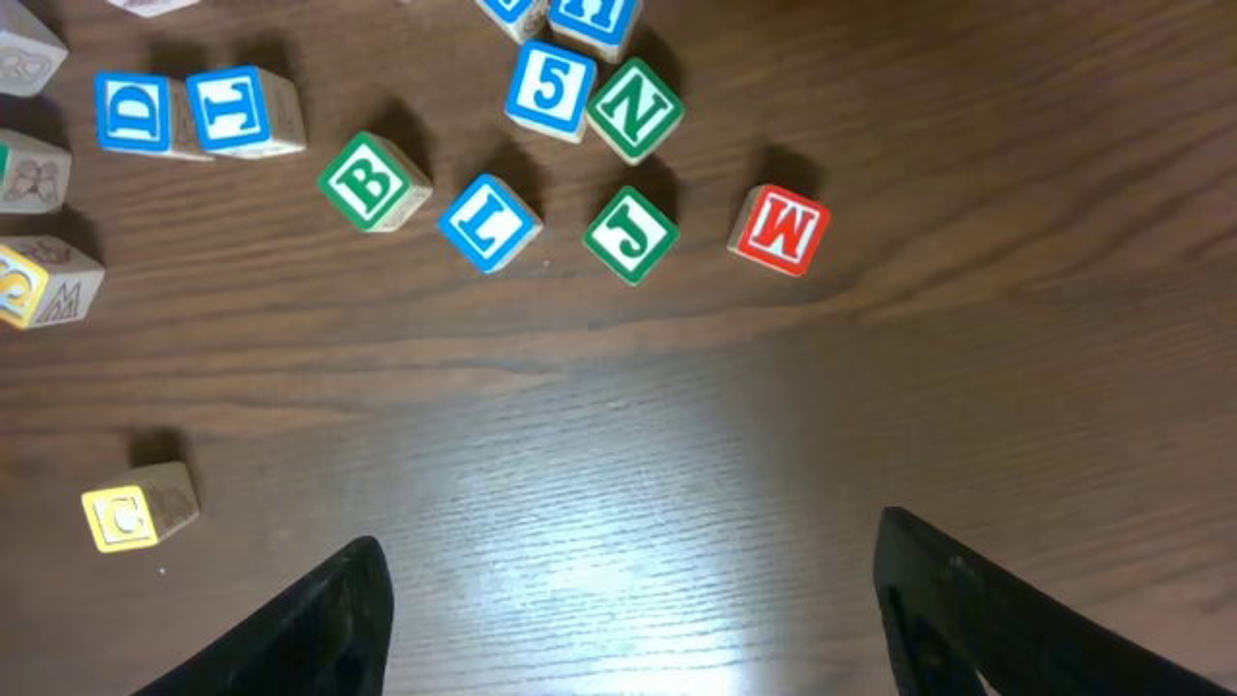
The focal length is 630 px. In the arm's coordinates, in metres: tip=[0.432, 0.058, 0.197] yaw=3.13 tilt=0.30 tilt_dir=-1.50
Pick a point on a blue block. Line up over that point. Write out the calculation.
Blue block: at (488, 223)
Spot straight below the gripper: (626, 361)
Offset right in the picture ~ -0.057 m
Offset up in the picture ~ 0.062 m
Picture right, in the arm's axes = (cos(yaw), sin(yaw)) = (cos(3.13), sin(3.13)) = (-1.000, 0.012)
Picture up, in the arm's axes = (-sin(yaw), cos(yaw)) = (-0.012, -1.000)
Move = offset right * picture right + offset up * picture up = -0.057 * (-1.000, 0.012) + 0.062 * (-0.012, -1.000) = (0.056, -0.063) m
Target = tip + move = (0.432, 0.058) + (0.056, -0.063) = (0.488, -0.005) m
Length of the move = sqrt(0.056**2 + (-0.063)**2) = 0.084 m
Lined up before moving (within 0.02 m)? 0.084 >= 0.02, so no
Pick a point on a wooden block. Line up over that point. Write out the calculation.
Wooden block: at (143, 505)
Spot straight below the gripper: (626, 361)
Offset right in the picture ~ -0.221 m
Offset up in the picture ~ -0.066 m
Picture right, in the arm's axes = (cos(yaw), sin(yaw)) = (cos(3.13), sin(3.13)) = (-1.000, 0.012)
Picture up, in the arm's axes = (-sin(yaw), cos(yaw)) = (-0.012, -1.000)
Move = offset right * picture right + offset up * picture up = -0.221 * (-1.000, 0.012) + (-0.066) * (-0.012, -1.000) = (0.222, 0.063) m
Target = tip + move = (0.432, 0.058) + (0.222, 0.063) = (0.654, 0.121) m
Length of the move = sqrt(0.222**2 + 0.063**2) = 0.231 m
Lined up before moving (within 0.02 m)? 0.231 >= 0.02, so no
